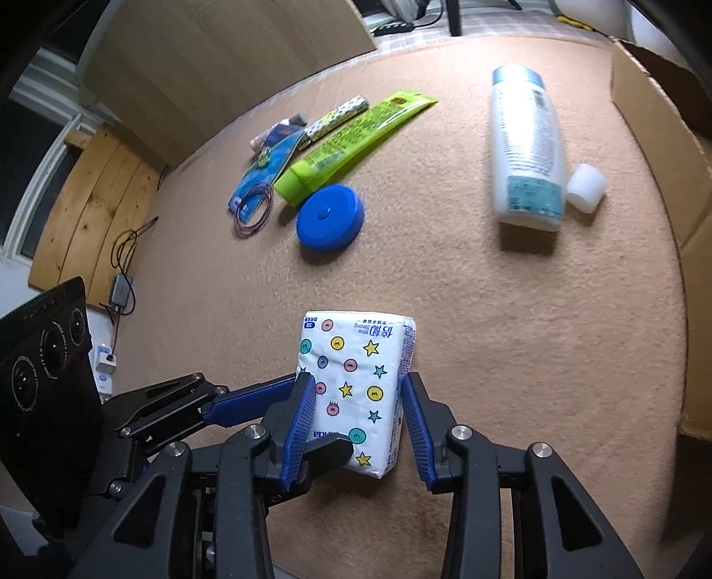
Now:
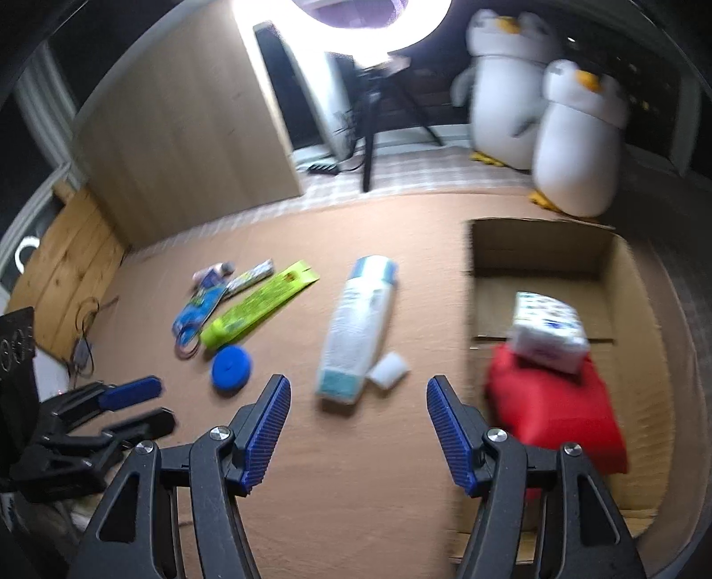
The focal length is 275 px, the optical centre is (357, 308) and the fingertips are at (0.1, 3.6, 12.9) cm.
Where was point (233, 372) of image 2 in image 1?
[334, 220]
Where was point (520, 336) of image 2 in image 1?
out of view
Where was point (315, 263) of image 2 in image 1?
[425, 89]
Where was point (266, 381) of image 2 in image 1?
[392, 224]
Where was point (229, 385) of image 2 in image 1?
[329, 242]
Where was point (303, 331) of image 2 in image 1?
[437, 153]
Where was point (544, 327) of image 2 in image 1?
out of view
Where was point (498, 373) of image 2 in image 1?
out of view
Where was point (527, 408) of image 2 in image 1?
out of view
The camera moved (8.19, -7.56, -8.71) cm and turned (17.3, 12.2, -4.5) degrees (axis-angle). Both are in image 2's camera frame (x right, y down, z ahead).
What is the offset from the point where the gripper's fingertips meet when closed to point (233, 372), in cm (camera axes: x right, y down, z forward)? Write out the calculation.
In image 1: (334, 220)
Lens distortion: too large to triangulate
Depth by eye ~ 26.6 cm
Right of the camera ~ -13.1 cm
Down from the camera ~ 6.8 cm
Offset = (right, down, depth) - fingertips = (-13.1, 6.8, 26.6) - (0.1, 3.6, 12.9) = (-13.2, 3.2, 13.7) cm
Would closing now pinch that exact spot? no
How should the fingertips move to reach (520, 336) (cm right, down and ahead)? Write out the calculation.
In image 1: out of view, so can't triangulate
Depth by eye ~ 15.9 cm
Right of the camera ~ 10.9 cm
Down from the camera ~ 1.8 cm
Offset = (right, down, depth) - fingertips = (10.9, 1.8, 15.9) - (0.1, 3.6, 12.9) = (10.8, -1.8, 3.0) cm
Would closing now pinch that exact spot? no
